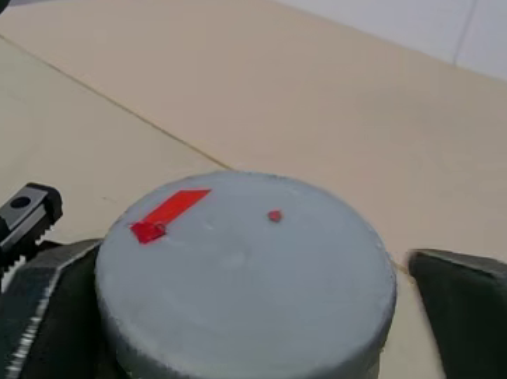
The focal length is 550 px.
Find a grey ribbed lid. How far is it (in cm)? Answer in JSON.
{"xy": [251, 312], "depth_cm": 7.7}
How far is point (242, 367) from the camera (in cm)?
7.2
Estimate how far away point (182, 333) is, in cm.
7.5
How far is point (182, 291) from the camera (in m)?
0.080
